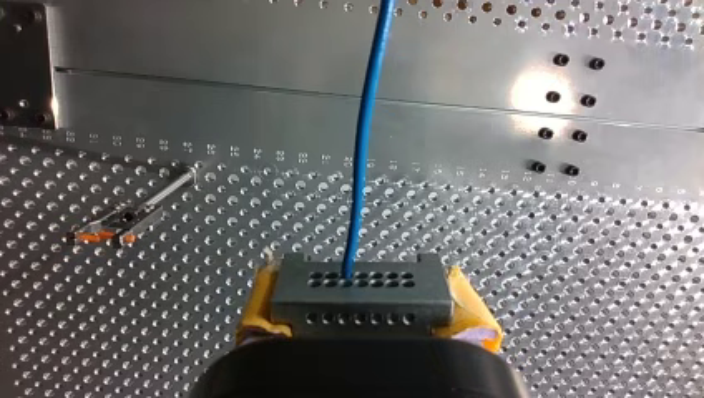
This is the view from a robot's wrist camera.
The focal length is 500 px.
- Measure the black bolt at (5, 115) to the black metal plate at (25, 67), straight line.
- Approx. 1.8 inches
